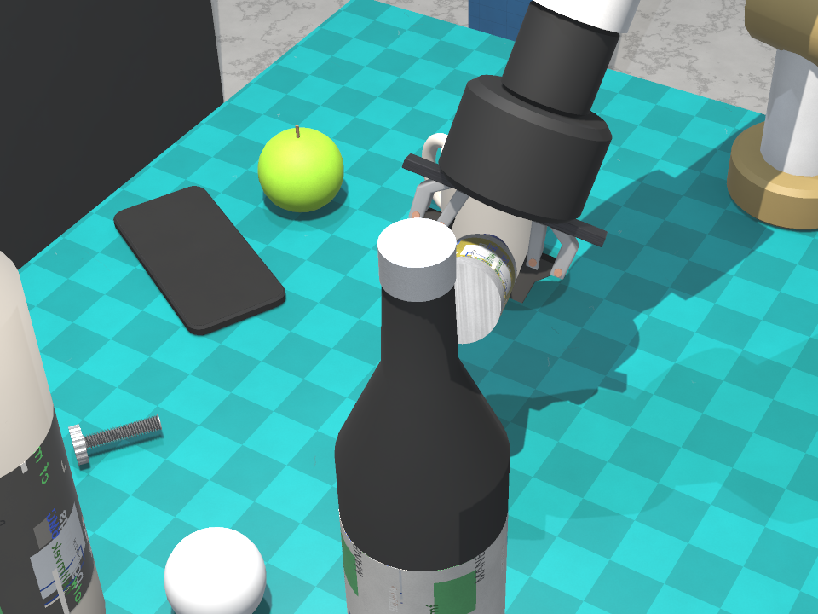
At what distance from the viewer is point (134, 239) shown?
3.382 ft

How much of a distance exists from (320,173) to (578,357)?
0.229 m

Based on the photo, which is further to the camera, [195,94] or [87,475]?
[195,94]

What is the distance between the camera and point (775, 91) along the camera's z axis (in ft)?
3.284

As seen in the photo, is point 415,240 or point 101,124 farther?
point 101,124

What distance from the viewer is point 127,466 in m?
0.880

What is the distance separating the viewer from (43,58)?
2273 millimetres

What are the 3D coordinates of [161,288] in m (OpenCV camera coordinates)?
(-0.168, -0.012, 0.993)

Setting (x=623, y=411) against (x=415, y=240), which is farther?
(x=623, y=411)

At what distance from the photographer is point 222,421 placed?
90.7 cm

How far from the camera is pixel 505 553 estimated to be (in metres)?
0.667

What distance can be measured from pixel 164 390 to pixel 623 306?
0.307 meters

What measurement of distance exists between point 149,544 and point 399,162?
1.283 feet

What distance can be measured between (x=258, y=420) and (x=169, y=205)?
0.225m

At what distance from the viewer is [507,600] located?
80.0cm

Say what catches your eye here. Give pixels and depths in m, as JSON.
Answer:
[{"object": "ball", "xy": [215, 574], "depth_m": 0.756}, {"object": "bolt", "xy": [109, 436], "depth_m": 0.879}]

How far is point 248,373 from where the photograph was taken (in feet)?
3.079

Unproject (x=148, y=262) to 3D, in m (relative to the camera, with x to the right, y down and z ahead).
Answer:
(-0.180, -0.031, 1.011)
